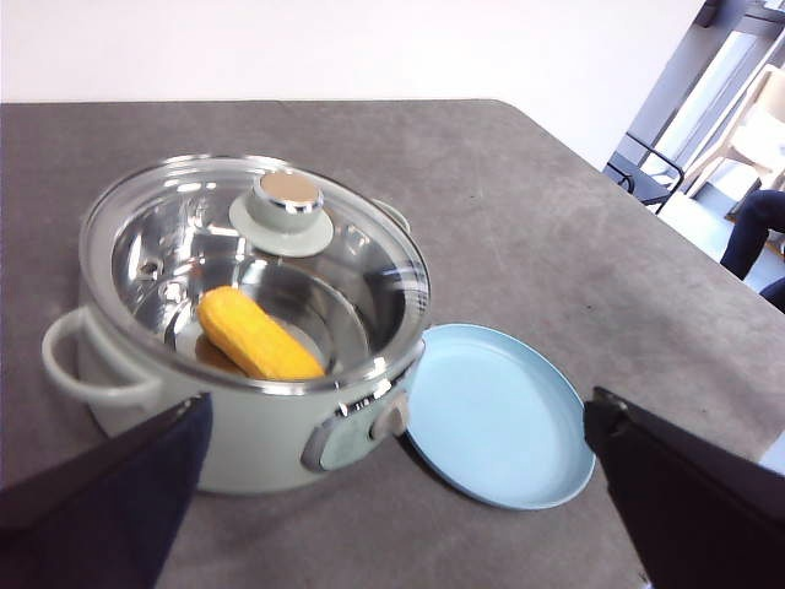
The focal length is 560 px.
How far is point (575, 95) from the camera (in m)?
1.357
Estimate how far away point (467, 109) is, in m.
1.078
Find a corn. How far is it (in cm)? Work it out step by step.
Position in the image: (236, 324)
Opposite edges: (237, 363), (275, 322)
Size in pixels = √((275 - 237)² + (363 - 322)²) = 56 px
Physical size ≈ 4.3 cm
Depth = focal length · physical size / size in pixels = 560 · 4.3 / 56 = 43.0 cm
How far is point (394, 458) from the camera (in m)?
0.467
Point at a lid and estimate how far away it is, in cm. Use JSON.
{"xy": [194, 223], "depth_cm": 42.8}
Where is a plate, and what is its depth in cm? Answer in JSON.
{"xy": [497, 416], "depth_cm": 52.9}
